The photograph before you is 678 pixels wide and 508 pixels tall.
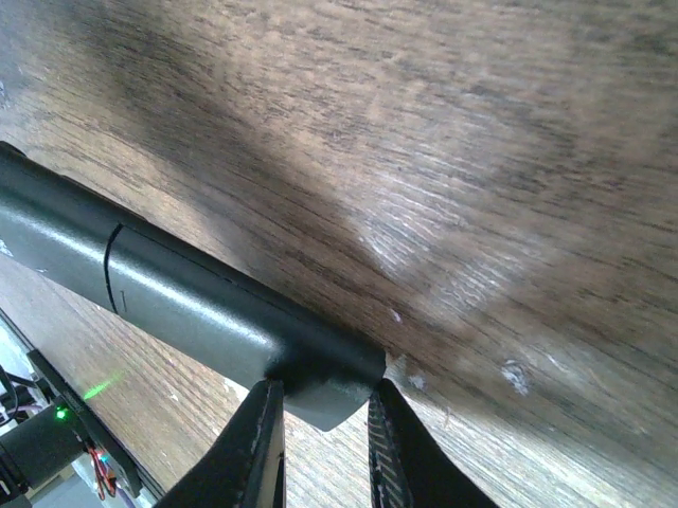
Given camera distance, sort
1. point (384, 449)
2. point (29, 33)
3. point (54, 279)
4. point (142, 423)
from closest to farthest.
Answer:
point (384, 449)
point (54, 279)
point (29, 33)
point (142, 423)

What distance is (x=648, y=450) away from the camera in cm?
6.7

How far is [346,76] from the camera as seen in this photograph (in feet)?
0.235

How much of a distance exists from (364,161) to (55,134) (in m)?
0.149

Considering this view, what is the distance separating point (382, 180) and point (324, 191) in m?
0.015

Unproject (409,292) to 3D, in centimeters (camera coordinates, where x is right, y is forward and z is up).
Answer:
(1.5, 8.4, -0.8)

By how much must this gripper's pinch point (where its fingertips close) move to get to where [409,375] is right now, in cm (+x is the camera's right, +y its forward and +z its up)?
(1.5, 0.0, 0.6)

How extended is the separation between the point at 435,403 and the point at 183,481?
5.8 cm

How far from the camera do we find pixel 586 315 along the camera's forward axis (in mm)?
64

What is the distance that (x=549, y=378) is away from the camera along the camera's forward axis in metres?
0.073

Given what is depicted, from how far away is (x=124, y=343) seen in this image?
0.758 ft

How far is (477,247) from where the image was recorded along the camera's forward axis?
2.77 inches

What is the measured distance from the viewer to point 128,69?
0.112 meters

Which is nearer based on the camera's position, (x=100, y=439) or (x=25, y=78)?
(x=25, y=78)

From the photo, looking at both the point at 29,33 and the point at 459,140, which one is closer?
the point at 459,140

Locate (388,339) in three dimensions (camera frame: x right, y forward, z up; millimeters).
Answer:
(12, 94, -19)

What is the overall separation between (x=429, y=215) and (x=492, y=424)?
0.156ft

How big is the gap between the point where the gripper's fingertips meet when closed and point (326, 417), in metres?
0.007

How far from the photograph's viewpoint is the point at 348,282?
94 millimetres

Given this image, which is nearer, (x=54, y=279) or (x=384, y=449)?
(x=384, y=449)

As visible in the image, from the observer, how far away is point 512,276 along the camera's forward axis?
2.71 inches

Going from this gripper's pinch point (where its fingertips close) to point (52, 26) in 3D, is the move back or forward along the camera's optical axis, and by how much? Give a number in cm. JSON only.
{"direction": "forward", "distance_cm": 3.2}

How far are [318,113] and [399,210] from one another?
2.4cm

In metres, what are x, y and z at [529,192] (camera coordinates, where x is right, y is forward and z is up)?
(0.029, 0.061, 0.009)

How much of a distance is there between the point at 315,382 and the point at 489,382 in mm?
36

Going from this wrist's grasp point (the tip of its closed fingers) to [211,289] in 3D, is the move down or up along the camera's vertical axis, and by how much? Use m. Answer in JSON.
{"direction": "up", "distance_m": 0.027}

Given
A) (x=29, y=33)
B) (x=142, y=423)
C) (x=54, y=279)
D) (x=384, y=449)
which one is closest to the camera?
(x=384, y=449)
